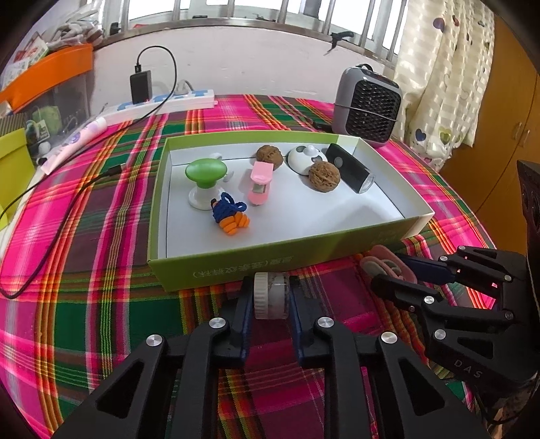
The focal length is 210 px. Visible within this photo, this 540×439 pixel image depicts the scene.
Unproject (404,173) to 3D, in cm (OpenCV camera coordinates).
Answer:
(21.9, -9.1, 27.9)

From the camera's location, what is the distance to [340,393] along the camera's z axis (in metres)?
0.043

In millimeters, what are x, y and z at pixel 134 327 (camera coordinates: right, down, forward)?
(-83, 60, 97)

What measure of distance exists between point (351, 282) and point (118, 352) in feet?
0.540

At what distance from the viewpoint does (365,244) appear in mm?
147

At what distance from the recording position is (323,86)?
1.669 ft

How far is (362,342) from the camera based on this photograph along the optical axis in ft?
0.221

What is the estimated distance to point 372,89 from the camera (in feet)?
0.757

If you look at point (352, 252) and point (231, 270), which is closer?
point (231, 270)

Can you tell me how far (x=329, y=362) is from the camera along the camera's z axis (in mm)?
61

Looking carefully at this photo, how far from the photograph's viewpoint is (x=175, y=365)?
62mm

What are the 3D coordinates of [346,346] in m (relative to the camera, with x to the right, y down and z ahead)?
(0.027, 0.042, 0.063)

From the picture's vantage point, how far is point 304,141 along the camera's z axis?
22.6 centimetres

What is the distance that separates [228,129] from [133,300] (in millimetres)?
257

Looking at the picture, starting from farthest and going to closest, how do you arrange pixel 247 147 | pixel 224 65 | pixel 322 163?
1. pixel 224 65
2. pixel 247 147
3. pixel 322 163

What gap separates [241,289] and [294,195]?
0.371 feet

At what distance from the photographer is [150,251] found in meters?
0.092

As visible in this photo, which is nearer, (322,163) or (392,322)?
(392,322)

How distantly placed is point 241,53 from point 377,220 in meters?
0.518

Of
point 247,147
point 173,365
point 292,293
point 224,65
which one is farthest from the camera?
point 224,65

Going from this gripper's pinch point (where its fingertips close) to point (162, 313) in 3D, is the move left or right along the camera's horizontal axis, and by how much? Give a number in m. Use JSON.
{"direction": "left", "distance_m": 0.065}

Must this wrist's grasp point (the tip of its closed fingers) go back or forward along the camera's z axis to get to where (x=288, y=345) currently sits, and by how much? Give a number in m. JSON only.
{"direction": "back", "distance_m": 0.024}

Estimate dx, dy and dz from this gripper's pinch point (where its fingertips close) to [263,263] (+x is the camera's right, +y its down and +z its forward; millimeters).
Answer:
(-3, -15, -11)

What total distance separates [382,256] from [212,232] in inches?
5.20

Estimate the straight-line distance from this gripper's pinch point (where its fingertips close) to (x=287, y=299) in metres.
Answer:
0.028

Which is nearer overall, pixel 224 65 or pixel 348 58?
pixel 224 65

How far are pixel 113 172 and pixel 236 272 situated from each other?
18.6 centimetres
